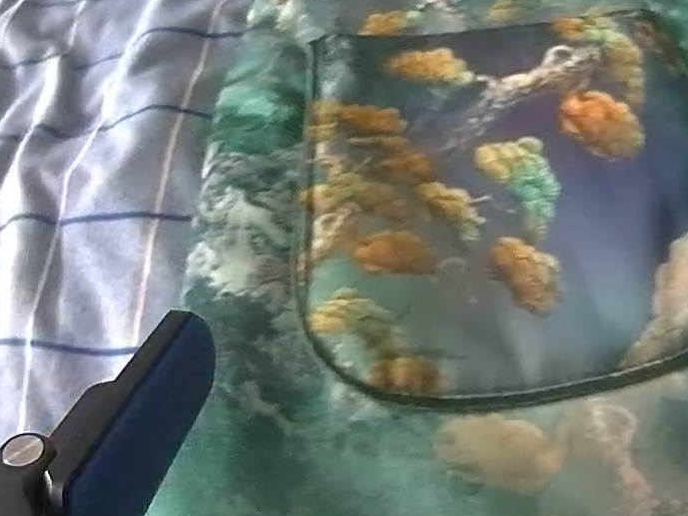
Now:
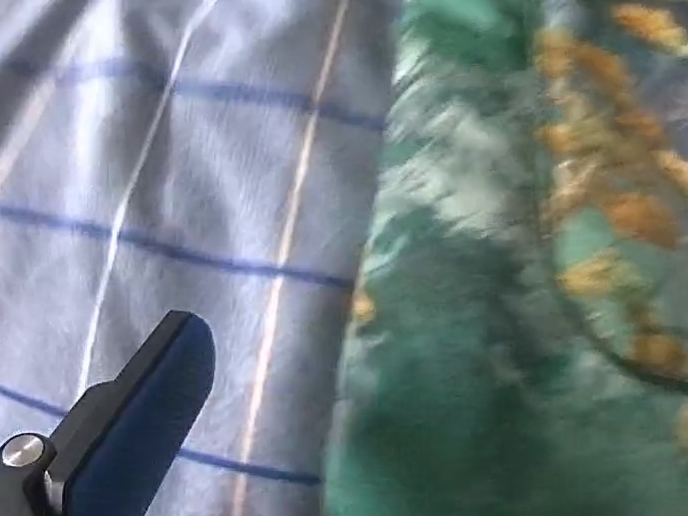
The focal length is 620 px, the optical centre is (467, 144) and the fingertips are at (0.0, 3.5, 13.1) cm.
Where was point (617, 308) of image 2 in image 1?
[356, 339]
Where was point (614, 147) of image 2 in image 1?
[369, 193]
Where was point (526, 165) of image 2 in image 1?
[285, 228]
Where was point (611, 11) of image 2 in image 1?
[390, 63]
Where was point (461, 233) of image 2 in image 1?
[224, 297]
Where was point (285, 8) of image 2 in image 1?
[132, 139]
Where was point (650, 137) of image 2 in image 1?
[416, 173]
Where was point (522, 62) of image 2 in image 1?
[297, 137]
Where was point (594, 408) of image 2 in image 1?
[347, 431]
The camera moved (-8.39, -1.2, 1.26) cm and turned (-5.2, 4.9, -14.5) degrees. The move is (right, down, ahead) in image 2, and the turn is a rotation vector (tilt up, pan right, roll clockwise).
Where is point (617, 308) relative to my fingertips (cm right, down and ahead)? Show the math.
Match in image 1: (356, 339)
Lens distortion: small
Corrected for the turn = (356, 339) rotated by (5.2, -4.9, 14.5) degrees = (265, 243)
Shift in x = 265 - 617 = -352 px
Pixels from centre = 265 - 467 = -202 px
Depth = (focal length × move right - pixels from centre × move ahead) / shift = (620 × (-8.39) - (-202) × 1.26) / (-352) = (-5201.8 - (-254.52)) / (-352) = -4947.28 / (-352) = 14.1 cm
Right of the camera ≈ 3.5 cm
Down from the camera ≈ 3.9 cm
Offset = (right, down, depth) - fingertips = (3.5, 3.9, 14.1) - (0.0, 3.5, 13.1) = (3.5, 0.4, 1.0) cm
Would closing now pinch that exact spot? maybe
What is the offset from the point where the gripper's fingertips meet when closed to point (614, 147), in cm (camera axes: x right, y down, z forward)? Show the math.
Match in image 1: (369, 193)
Lens distortion: small
Corrected for the turn = (369, 193) rotated by (5.2, -4.9, 14.5) degrees = (312, 104)
Shift in x = 312 - 614 = -302 px
Pixels from centre = 312 - 467 = -155 px
Depth = (focal length × move right - pixels from centre × move ahead) / shift = (620 × (-8.39) - (-155) × 1.26) / (-302) = (-5201.8 - (-195.3)) / (-302) = -5006.5 / (-302) = 16.6 cm
Right of the camera = (x - centre x) × depth / focal length = (614 - 467) × 16.6 / 620 = 3.9 cm
Down from the camera = (y - centre y) × depth / focal length = (147 - 144) × 16.6 / 620 = 0.1 cm
Offset = (right, down, depth) - fingertips = (3.9, 0.1, 16.6) - (0.0, 3.5, 13.1) = (3.9, -3.4, 3.5) cm
Would closing now pinch that exact spot? no
